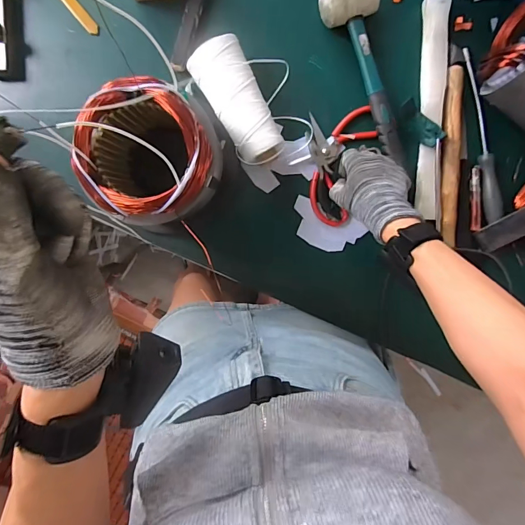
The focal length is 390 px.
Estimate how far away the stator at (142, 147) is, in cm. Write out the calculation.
Endpoints: (150, 76), (150, 228)
True size ≈ 18.2 cm
Size in the image = 228 − 76 = 152 px
Distance = focal length × true size ÷ size in the image = 390 × 18.2 ÷ 152 = 46.7 cm
